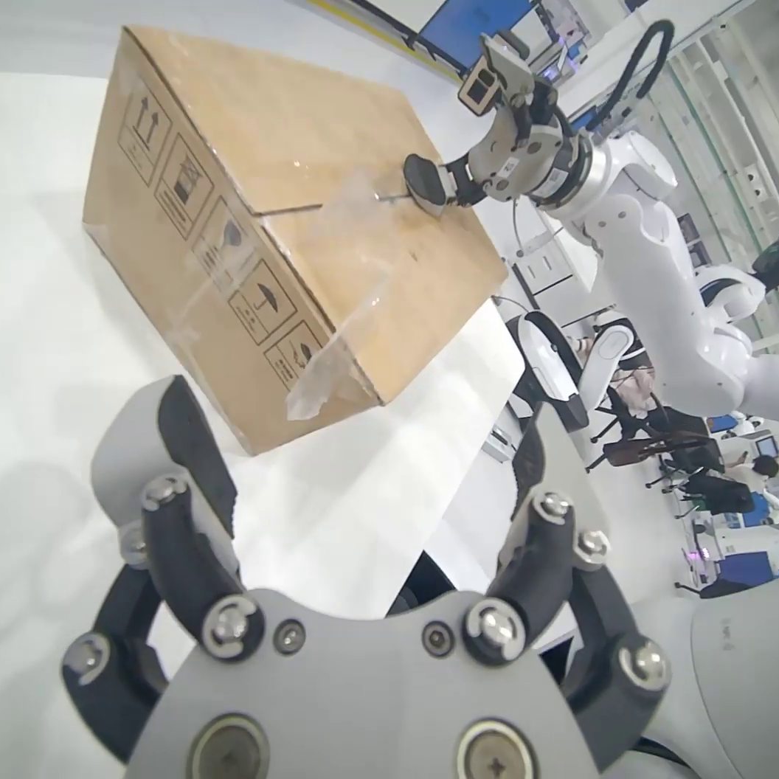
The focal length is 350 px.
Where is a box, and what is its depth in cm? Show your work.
Pixel: (293, 171)
Edge pixels: (148, 27), (405, 389)
Size in pixels = √((405 - 148)² + (389 - 27)²) = 444 px
Actual size ≈ 23.4 cm
Distance = focal length · actual size / size in pixels = 350 · 23.4 / 444 = 18.4 cm
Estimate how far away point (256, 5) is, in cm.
171.1
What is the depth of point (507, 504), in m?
1.768
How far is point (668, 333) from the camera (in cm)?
41.2
